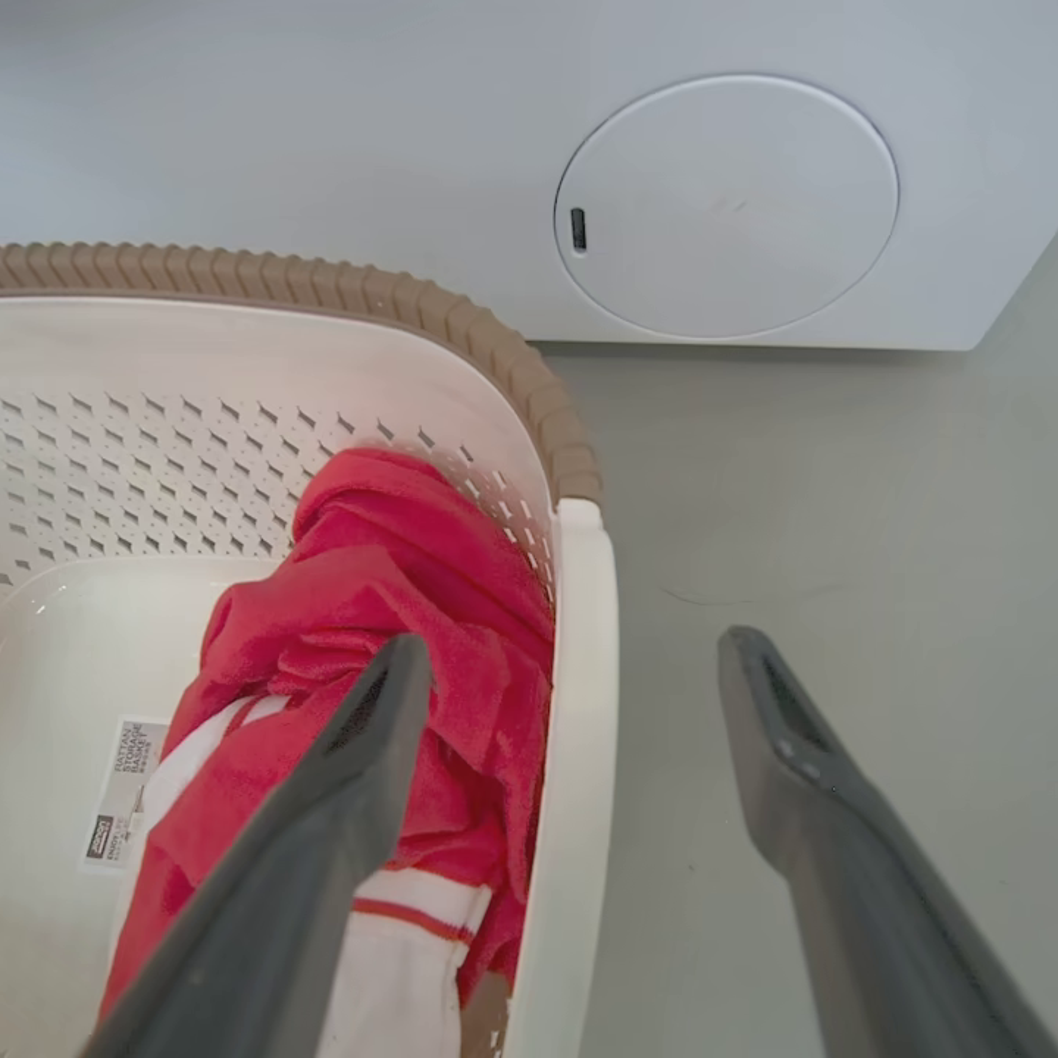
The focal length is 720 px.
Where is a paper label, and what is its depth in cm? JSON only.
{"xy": [140, 732], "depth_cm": 27.7}
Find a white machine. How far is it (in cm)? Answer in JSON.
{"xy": [675, 171], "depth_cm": 18.4}
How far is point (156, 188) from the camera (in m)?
0.211
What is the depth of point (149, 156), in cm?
19.8
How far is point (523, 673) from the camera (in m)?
0.182
